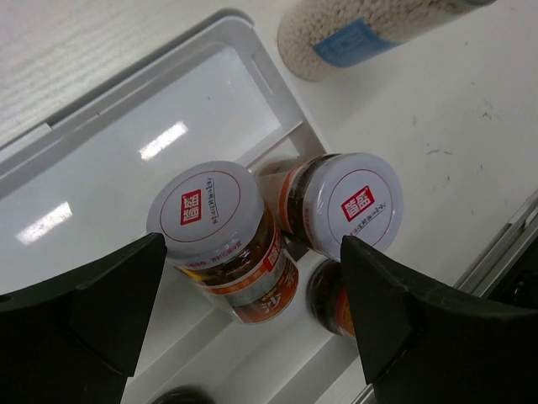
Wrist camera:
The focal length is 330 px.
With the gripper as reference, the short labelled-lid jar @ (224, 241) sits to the left.
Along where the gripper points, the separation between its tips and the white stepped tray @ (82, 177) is 6.4 cm.
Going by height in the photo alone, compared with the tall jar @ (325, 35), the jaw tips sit lower.
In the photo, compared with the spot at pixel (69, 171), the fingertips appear lower.
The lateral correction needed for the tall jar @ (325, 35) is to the right.
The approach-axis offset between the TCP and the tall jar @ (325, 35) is 13.3 cm.
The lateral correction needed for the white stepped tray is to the left.
